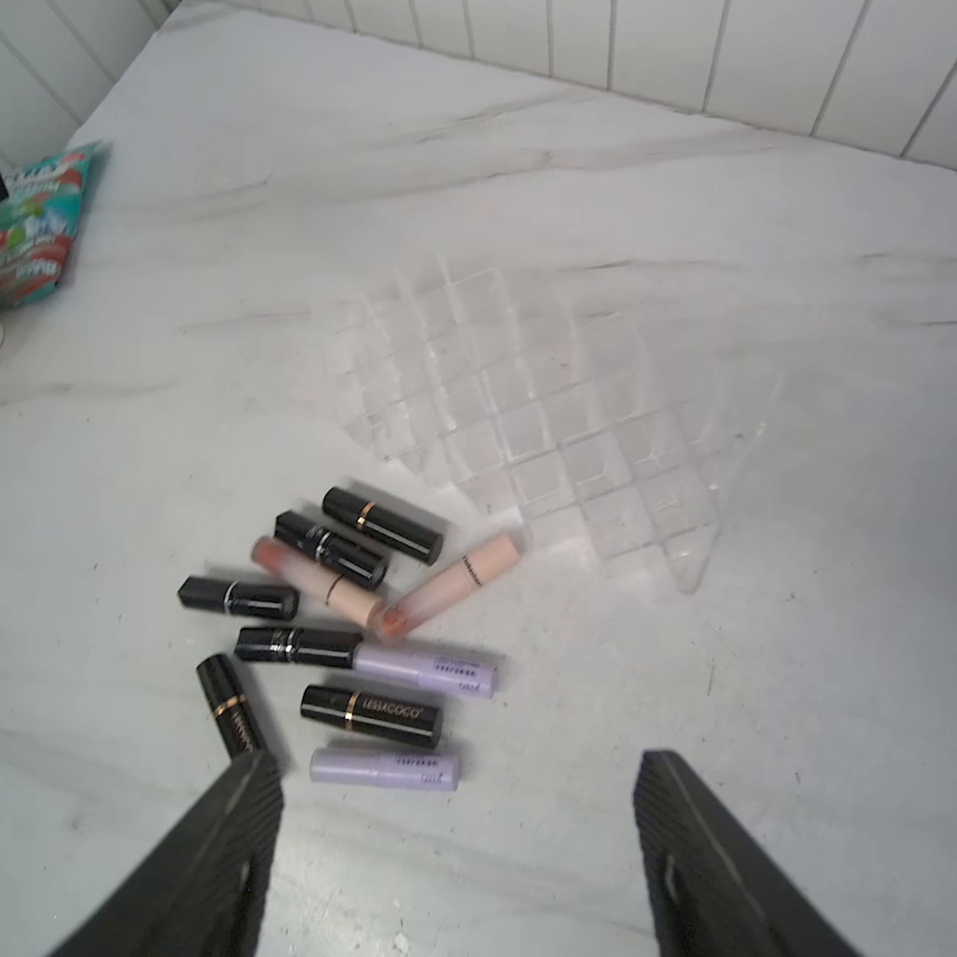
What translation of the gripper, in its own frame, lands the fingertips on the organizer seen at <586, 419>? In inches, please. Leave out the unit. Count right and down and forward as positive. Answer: (3.1, 1.6, 10.2)
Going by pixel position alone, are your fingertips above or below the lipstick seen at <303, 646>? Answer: below
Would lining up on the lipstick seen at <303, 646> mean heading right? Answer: nope
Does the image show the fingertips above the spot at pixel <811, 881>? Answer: yep
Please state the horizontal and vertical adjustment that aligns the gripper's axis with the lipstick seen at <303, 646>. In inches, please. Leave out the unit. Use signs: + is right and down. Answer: (-3.7, 5.6)
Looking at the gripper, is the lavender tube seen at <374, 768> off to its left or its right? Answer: left
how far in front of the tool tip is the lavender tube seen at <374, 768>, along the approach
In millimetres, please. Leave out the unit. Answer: 136
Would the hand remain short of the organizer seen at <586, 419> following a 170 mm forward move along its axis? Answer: yep
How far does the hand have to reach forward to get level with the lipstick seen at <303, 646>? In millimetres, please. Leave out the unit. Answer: 181
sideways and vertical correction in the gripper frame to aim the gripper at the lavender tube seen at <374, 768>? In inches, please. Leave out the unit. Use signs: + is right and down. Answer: (-1.9, 7.2)
